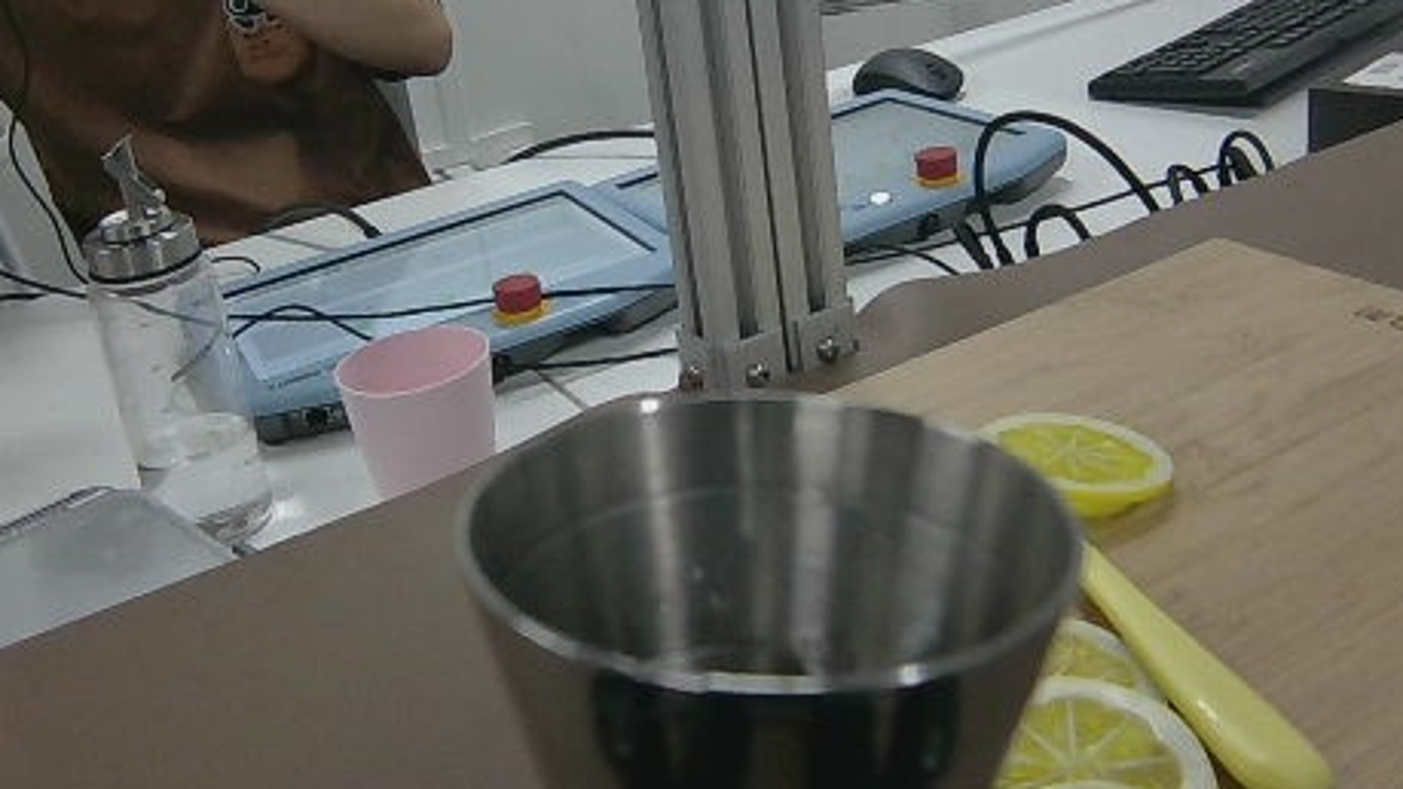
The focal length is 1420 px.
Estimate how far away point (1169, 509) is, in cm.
41.4
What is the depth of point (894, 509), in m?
0.188
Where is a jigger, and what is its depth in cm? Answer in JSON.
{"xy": [774, 610], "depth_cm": 18.7}
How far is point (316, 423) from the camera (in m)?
0.813
